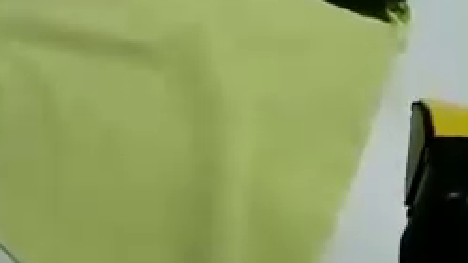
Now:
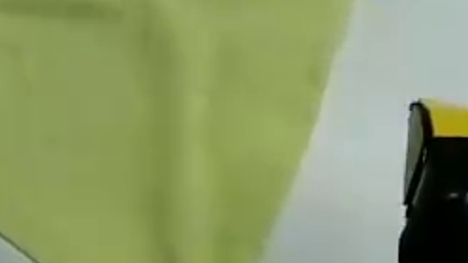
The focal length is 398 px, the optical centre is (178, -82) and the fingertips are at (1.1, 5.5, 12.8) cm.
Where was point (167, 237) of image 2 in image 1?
out of view
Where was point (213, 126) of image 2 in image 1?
[252, 178]
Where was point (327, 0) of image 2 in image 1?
[371, 57]
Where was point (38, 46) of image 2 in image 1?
[71, 76]
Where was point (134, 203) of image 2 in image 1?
[167, 252]
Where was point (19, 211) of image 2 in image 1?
[48, 248]
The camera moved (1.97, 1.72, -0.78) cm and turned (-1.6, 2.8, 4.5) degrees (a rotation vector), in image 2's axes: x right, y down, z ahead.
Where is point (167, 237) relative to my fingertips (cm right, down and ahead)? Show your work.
In image 1: out of view, so can't triangulate
Depth ≈ 12.9 cm
Right of the camera ≈ -0.5 cm
Down from the camera ≈ 13.6 cm
Offset = (right, down, depth) - fingertips = (-0.5, 13.6, 12.9) - (1.1, 5.5, 12.8) = (-1.6, 8.1, 0.1) cm
If I closed now, would that point be between the fingertips? no
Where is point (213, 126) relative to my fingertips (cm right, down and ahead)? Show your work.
In image 1: (252, 178)
Lens distortion: too large to triangulate
Depth ≈ 17.0 cm
Right of the camera ≈ 1.6 cm
Down from the camera ≈ 9.9 cm
Offset = (right, down, depth) - fingertips = (1.6, 9.9, 17.0) - (1.1, 5.5, 12.8) = (0.5, 4.4, 4.2) cm
If I closed now, would that point be between the fingertips? no
